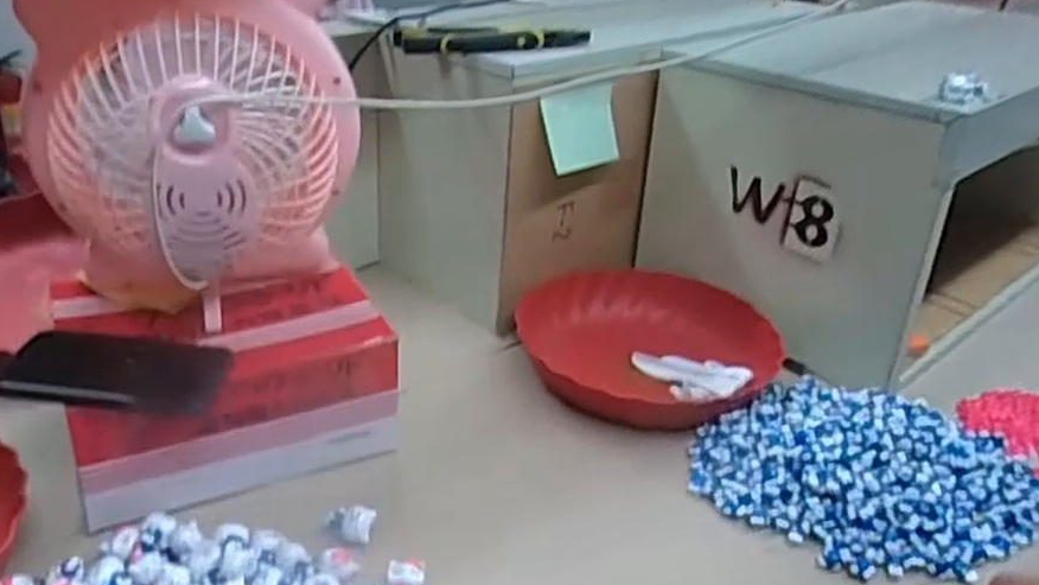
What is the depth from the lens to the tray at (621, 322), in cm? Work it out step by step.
Edges: (515, 325), (785, 357)
Physical size parallel to the image plane ≈ 27.1 cm
Size in the image = √((785 − 515)² + (357 − 325)²) = 272 px
Focal length ≈ 850 px
Depth = focal length × physical size ÷ size in the image = 850 × 27.1 ÷ 272 = 84.7 cm
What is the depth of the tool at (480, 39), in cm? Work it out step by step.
Edges: (392, 40), (590, 40)
Physical size parallel to the image plane ≈ 19.2 cm
Size in the image = 590 − 392 = 198 px
Depth = focal length × physical size ÷ size in the image = 850 × 19.2 ÷ 198 = 82.4 cm
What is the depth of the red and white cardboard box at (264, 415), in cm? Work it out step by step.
Edges: (65, 408), (398, 408)
Physical size parallel to the image plane ≈ 27.3 cm
Size in the image = 398 − 65 = 333 px
Depth = focal length × physical size ÷ size in the image = 850 × 27.3 ÷ 333 = 69.7 cm
